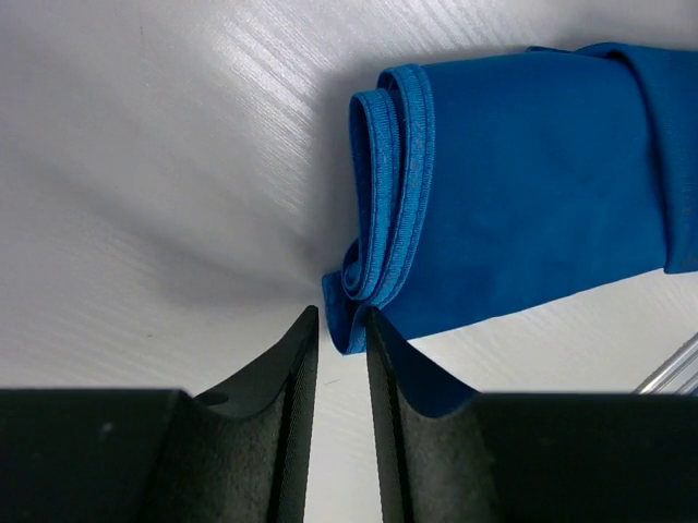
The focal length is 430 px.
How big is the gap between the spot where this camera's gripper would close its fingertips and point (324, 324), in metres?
0.022

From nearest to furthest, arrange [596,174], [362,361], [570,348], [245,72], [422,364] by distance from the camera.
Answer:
1. [422,364]
2. [245,72]
3. [596,174]
4. [362,361]
5. [570,348]

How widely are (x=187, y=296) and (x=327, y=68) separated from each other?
0.086 meters

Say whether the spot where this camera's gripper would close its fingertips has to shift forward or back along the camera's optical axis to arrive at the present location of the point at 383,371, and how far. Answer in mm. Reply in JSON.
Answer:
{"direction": "back", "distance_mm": 55}

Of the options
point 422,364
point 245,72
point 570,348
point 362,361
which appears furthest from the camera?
point 570,348

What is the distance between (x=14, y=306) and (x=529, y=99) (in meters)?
0.168

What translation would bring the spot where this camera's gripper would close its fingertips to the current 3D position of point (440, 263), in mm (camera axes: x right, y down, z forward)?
(35, -18, 2)

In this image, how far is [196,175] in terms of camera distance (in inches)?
4.94

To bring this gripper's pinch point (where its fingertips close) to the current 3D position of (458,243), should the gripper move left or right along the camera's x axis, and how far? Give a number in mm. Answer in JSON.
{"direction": "right", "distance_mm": 41}

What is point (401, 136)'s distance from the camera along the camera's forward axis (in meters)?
0.119

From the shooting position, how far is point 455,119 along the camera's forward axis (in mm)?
125

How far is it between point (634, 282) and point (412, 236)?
0.171 meters

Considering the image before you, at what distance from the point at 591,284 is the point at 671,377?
0.618 ft

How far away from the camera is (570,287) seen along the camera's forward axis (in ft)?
0.602

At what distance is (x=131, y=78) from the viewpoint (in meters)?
0.108

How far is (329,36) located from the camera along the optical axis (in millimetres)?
119

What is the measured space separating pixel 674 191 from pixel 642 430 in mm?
179

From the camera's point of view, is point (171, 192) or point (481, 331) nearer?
point (171, 192)

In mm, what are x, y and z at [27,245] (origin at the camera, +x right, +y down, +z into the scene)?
(-90, -5, 119)

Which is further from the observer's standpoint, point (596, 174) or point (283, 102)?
point (596, 174)

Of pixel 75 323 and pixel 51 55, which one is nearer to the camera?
pixel 51 55

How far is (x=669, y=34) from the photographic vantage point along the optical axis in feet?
0.519

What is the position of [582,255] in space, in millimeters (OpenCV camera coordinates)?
(96, -3, 176)

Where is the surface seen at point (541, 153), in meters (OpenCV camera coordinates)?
(0.064, -0.037, 0.142)

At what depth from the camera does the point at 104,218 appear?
12.2 centimetres

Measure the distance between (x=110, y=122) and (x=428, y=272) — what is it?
4.20 inches

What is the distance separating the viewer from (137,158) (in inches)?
4.63
